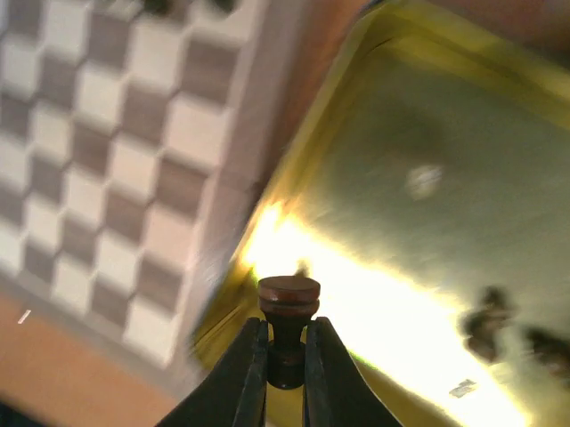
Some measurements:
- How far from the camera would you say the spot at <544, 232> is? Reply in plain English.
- Approximately 14.6 centimeters.
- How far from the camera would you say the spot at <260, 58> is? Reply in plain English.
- Approximately 15.2 centimeters.
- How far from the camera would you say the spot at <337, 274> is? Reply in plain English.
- Approximately 18.1 centimeters.
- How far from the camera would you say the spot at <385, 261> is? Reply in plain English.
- Approximately 17.1 centimeters.
